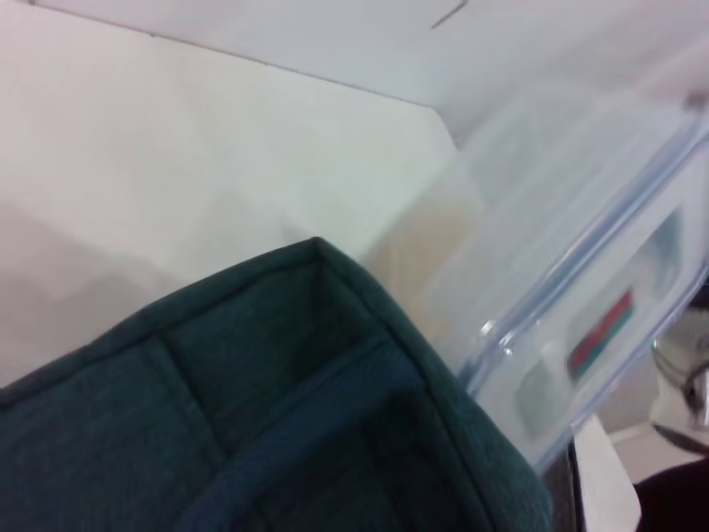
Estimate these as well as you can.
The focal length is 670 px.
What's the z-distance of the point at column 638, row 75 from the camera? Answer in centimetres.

Estimated at 114.4 centimetres.

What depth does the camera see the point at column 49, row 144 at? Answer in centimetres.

The point at column 49, row 144 sits about 38.0 centimetres away.

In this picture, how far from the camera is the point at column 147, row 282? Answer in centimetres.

About 39.1 centimetres.

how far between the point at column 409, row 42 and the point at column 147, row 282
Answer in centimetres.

About 41.9 centimetres apart.

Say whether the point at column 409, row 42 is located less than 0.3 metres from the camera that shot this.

no

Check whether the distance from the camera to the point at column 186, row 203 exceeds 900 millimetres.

no

